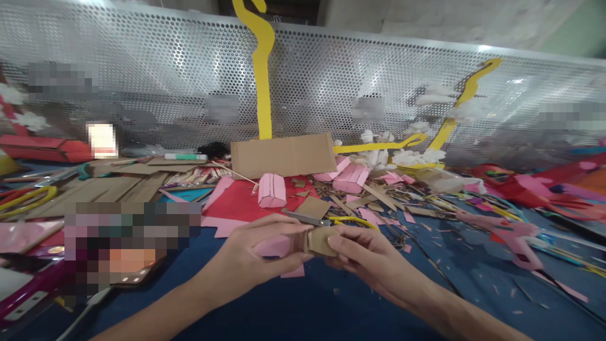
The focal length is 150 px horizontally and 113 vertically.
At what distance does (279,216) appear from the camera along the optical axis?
20.8cm

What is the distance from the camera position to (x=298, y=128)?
523 mm

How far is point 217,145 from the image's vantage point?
564 millimetres

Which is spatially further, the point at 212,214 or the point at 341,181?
the point at 341,181

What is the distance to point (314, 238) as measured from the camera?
0.615 ft

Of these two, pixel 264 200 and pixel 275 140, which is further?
pixel 275 140

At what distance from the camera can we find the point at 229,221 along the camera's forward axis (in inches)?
12.21

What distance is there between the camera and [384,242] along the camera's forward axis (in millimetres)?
191

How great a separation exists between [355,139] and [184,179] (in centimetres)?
57.1

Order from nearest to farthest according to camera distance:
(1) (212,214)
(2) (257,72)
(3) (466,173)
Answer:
(1) (212,214) < (2) (257,72) < (3) (466,173)

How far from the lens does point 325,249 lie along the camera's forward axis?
180mm

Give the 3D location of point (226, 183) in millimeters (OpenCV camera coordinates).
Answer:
(-201, 53, 426)

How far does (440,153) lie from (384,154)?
177 mm

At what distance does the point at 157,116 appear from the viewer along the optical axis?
559 millimetres

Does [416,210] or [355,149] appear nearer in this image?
[416,210]

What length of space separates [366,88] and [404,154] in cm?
31.7

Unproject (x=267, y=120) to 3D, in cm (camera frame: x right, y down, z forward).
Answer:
(-8.4, -19.5, 44.1)

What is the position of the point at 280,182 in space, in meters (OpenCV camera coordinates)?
(-0.043, 0.044, 0.403)

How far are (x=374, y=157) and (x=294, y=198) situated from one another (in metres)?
0.377

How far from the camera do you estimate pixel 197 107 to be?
0.563 meters

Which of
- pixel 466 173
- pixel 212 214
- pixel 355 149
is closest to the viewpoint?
pixel 212 214

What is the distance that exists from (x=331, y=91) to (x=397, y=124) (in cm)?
27.8

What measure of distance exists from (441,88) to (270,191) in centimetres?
64.0
